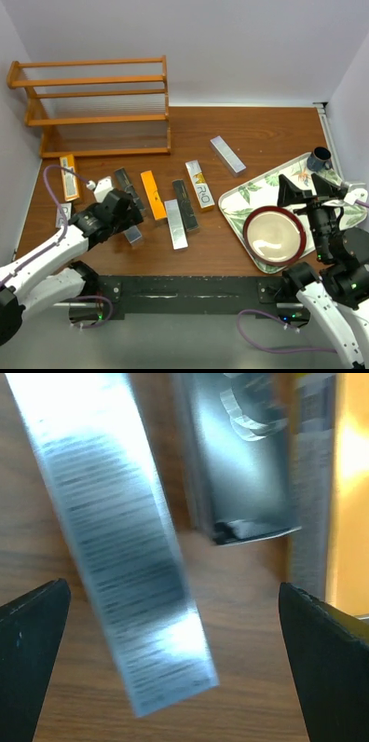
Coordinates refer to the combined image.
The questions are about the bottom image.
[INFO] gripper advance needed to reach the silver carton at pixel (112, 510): 29 millimeters.
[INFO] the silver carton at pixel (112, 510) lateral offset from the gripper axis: 26 millimeters to the left.
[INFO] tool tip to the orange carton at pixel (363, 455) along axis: 58 millimeters.
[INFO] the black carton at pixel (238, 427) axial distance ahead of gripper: 52 millimeters.
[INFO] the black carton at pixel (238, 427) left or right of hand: Right.
